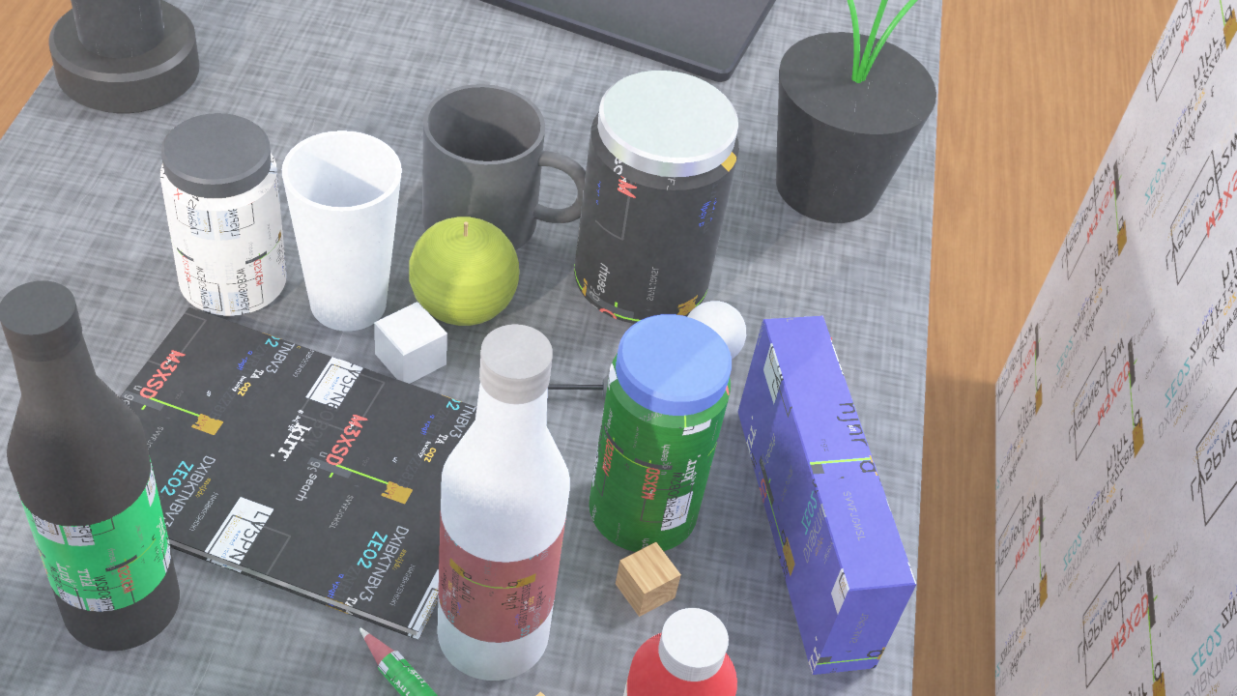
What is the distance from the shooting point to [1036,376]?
167.2 centimetres

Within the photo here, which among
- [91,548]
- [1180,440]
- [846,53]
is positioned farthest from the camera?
[1180,440]

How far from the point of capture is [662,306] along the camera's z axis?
3.024 feet

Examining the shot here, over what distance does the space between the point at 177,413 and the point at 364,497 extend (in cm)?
12.4

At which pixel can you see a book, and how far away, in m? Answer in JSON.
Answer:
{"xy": [299, 468], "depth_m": 0.828}

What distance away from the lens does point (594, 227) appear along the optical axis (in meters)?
0.894

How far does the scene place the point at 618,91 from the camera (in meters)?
0.866

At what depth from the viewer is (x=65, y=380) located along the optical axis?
61.5 cm

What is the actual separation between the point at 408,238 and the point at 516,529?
1.172ft

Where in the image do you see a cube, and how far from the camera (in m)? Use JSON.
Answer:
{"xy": [647, 579], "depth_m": 0.787}

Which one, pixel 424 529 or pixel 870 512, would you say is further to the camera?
pixel 424 529

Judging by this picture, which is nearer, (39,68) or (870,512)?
(870,512)

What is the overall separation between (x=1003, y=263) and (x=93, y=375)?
158.3 cm

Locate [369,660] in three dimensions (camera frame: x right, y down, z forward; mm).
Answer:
(-131, 164, 765)

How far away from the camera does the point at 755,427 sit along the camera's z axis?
0.865 meters

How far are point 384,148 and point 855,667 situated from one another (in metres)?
0.399

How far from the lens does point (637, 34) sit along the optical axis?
1.120 metres

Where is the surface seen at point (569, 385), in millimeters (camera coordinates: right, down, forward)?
(-30, 23, 888)

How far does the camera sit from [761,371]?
84.6 centimetres
